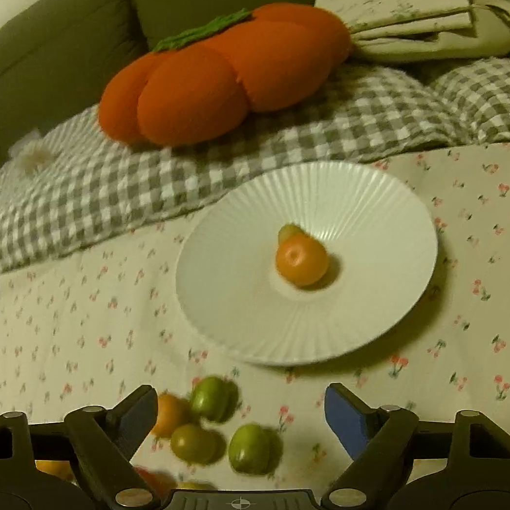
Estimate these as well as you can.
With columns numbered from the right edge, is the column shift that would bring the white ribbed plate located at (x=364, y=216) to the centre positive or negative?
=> Positive.
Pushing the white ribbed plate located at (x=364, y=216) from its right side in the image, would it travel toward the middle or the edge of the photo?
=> The middle.
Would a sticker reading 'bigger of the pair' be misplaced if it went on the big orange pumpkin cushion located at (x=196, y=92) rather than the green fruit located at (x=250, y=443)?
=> No.
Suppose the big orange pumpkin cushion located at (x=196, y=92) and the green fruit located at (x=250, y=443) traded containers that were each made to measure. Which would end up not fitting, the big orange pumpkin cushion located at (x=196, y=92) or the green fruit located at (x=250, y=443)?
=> The big orange pumpkin cushion.
